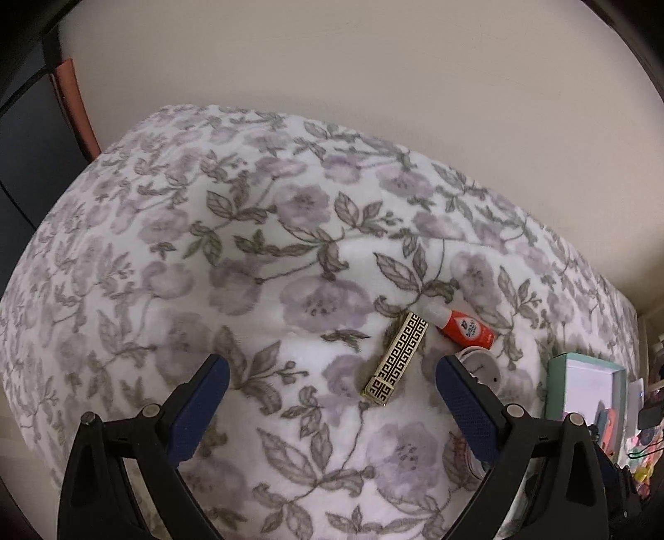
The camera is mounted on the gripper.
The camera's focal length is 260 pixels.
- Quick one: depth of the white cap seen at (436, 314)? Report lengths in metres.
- ~0.209 metres
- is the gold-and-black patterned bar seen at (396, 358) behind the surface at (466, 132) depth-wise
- no
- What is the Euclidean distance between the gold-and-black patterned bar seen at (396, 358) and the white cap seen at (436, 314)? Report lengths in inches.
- ~2.2 inches
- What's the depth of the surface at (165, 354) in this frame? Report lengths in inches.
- ~7.3 inches
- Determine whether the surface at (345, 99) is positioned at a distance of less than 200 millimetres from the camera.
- no
